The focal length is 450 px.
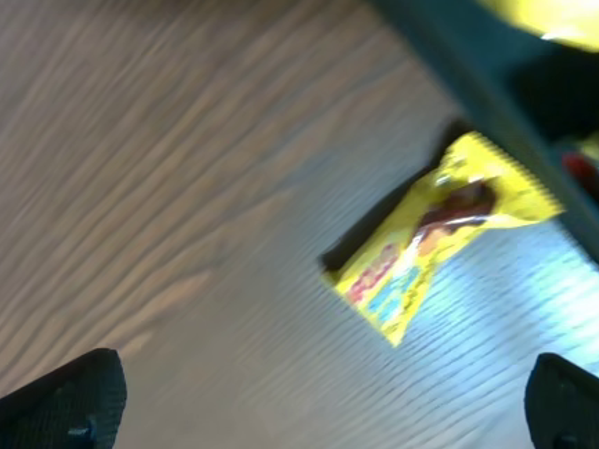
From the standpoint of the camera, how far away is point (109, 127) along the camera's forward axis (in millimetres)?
248

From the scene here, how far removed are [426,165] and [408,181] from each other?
0.040 ft

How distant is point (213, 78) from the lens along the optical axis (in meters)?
0.229

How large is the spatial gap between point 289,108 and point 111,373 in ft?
0.535

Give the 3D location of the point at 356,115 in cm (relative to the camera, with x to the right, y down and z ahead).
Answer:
(2.8, -5.5, 22.2)

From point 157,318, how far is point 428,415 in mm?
177

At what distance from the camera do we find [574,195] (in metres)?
0.139

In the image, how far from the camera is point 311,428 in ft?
0.954

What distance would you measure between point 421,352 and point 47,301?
235mm

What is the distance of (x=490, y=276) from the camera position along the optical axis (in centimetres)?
23.7

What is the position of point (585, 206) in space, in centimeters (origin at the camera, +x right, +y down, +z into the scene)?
(9.1, -0.6, 13.8)

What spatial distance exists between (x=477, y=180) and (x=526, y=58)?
59mm

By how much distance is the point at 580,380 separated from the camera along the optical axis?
7.6cm

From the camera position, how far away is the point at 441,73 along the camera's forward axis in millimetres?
208

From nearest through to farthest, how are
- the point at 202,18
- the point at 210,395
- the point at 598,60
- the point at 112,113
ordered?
1. the point at 598,60
2. the point at 202,18
3. the point at 112,113
4. the point at 210,395

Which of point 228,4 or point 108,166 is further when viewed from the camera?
point 108,166

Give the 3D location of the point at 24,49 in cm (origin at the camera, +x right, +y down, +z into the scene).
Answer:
(-14.6, -9.3, 24.2)

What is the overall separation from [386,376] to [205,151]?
16.8 cm

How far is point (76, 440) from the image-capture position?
84 millimetres

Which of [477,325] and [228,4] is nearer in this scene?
[228,4]

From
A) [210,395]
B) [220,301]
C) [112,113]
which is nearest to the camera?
[112,113]

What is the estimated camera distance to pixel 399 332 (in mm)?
229

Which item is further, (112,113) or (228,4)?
(112,113)
